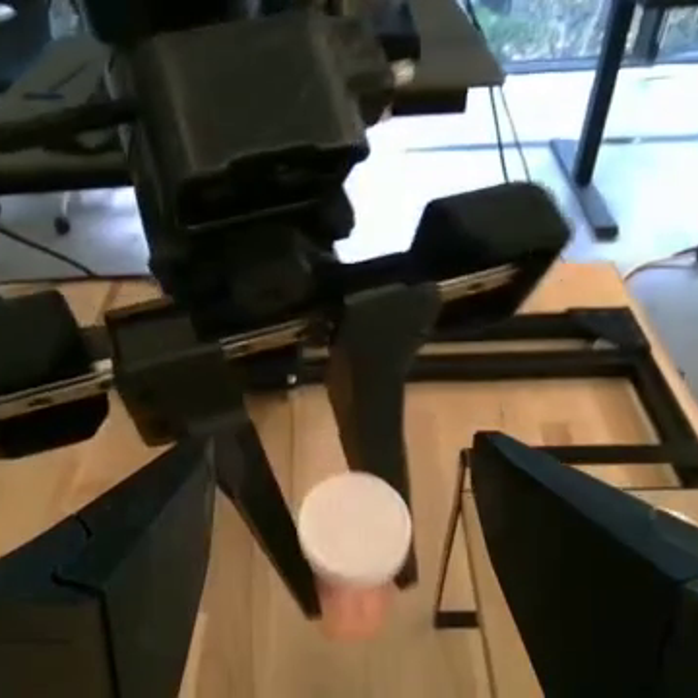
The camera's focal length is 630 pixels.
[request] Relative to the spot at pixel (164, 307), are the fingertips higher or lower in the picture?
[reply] In the picture, the fingertips appear lower than the spot at pixel (164, 307).
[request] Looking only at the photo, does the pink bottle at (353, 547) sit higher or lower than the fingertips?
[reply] In the photo, the pink bottle at (353, 547) appears lower than the fingertips.
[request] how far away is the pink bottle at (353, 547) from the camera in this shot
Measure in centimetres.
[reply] Its depth is about 16.0 centimeters.
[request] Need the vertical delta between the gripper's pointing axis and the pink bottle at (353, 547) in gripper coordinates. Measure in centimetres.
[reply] Move 4.8 centimeters down.
